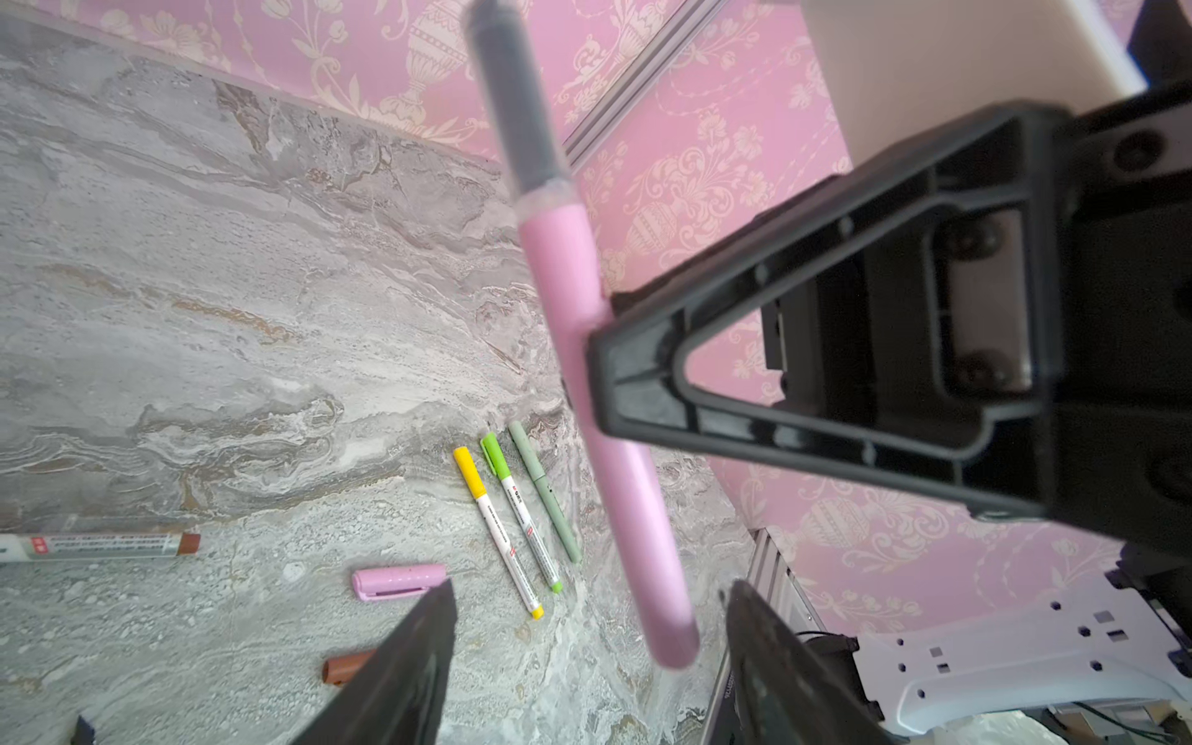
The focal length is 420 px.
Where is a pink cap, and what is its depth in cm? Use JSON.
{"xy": [391, 583], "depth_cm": 26.5}
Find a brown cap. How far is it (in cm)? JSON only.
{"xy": [333, 668], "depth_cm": 22.6}
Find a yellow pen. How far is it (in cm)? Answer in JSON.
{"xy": [461, 454], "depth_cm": 35.2}
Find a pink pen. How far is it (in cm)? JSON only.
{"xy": [552, 218], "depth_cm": 6.6}
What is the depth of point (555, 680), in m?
0.324
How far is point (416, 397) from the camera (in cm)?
35.9
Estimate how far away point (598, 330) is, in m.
0.066
